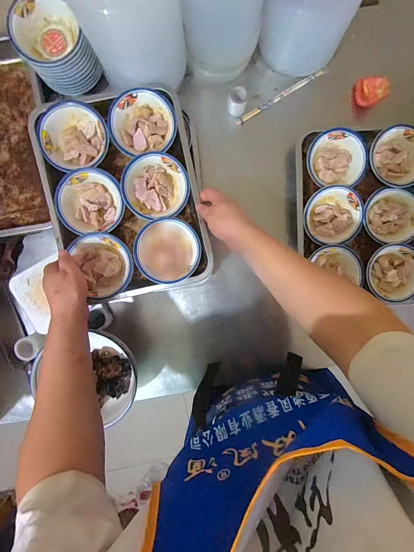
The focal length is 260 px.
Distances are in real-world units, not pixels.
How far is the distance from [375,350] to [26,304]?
25.04 inches

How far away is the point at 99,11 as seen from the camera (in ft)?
1.280

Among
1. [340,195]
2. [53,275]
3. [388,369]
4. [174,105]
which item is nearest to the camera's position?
[388,369]

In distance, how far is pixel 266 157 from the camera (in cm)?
58.5

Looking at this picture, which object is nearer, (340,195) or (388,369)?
(388,369)

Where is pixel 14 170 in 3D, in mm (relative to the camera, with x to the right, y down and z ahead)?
(-417, -229, 565)

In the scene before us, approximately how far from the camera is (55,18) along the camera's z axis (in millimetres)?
480

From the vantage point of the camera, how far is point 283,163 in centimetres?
60.2

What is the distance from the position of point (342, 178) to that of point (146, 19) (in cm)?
46.9

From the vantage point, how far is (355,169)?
548mm

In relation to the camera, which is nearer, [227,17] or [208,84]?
[227,17]

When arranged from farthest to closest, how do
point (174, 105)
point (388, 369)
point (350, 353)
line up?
point (174, 105) > point (350, 353) > point (388, 369)

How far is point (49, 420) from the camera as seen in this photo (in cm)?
35.1

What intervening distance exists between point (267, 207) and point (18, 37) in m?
0.560

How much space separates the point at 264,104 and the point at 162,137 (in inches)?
9.59

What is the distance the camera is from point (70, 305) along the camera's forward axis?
0.415 m

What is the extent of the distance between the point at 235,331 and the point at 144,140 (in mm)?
455

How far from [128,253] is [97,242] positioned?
6.3cm

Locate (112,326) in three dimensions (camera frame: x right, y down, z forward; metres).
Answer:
(-0.214, 0.113, 0.591)

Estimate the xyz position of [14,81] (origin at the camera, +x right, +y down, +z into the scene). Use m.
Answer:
(-0.407, -0.412, 0.549)

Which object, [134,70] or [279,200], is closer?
[134,70]

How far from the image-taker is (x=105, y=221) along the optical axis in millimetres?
519

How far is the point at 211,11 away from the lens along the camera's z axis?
17.38 inches
